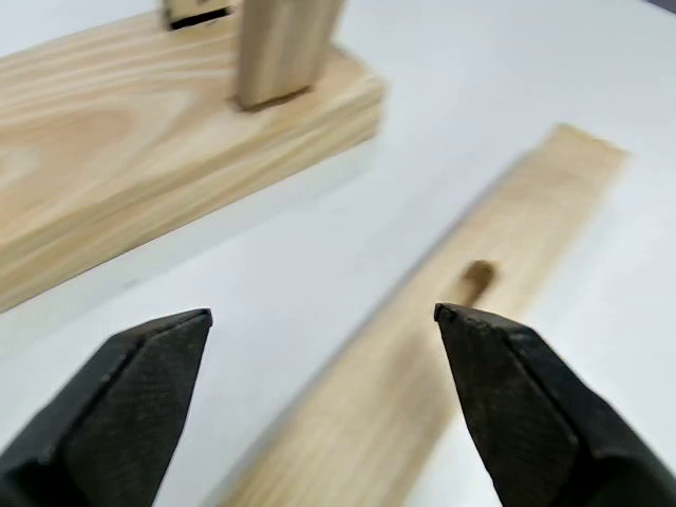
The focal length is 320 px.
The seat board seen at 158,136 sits 0.14 meters from the camera.
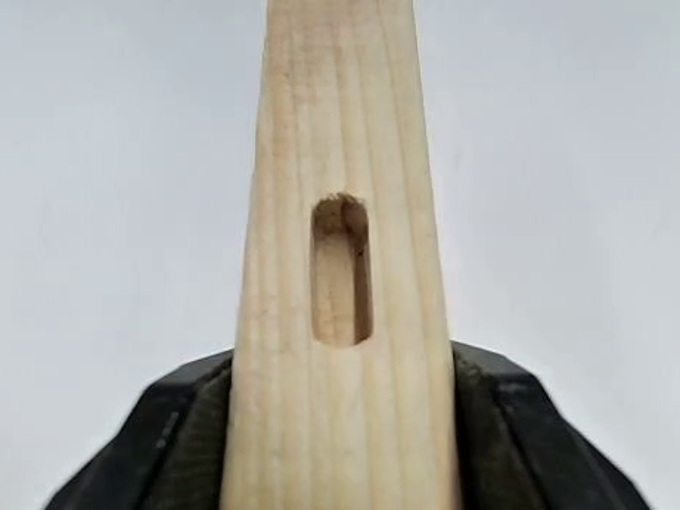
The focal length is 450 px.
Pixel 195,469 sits 0.06 meters from the camera.
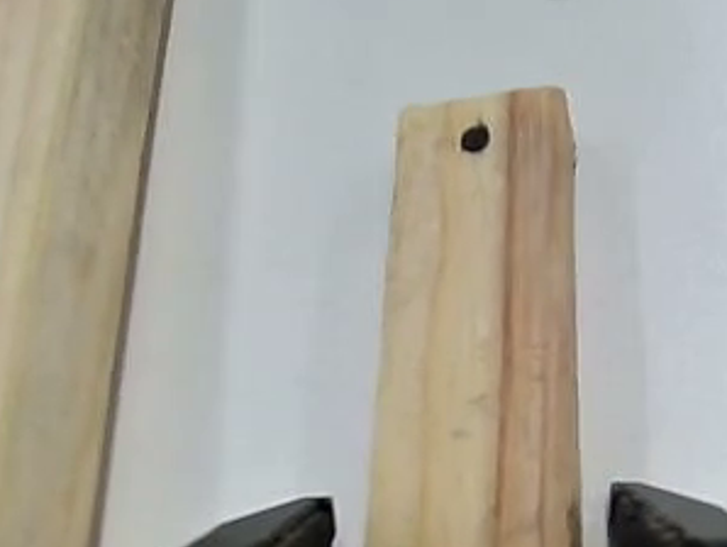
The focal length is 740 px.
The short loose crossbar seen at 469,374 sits 0.10 meters from the camera.
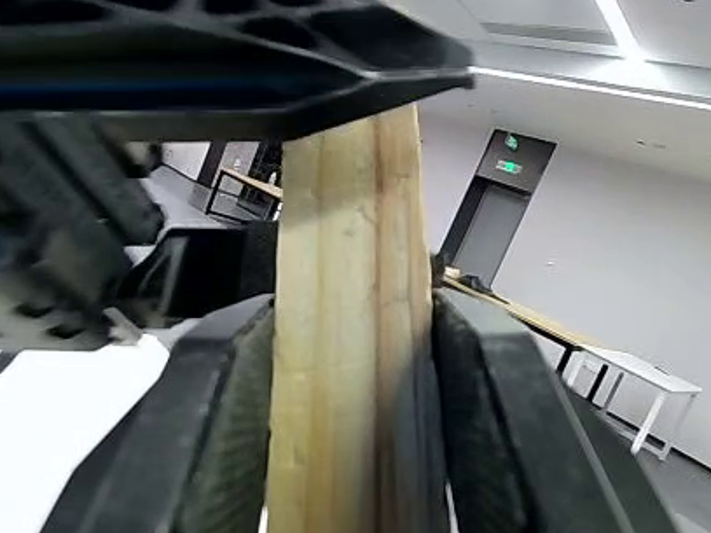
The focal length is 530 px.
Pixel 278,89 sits 0.08 meters from the camera.
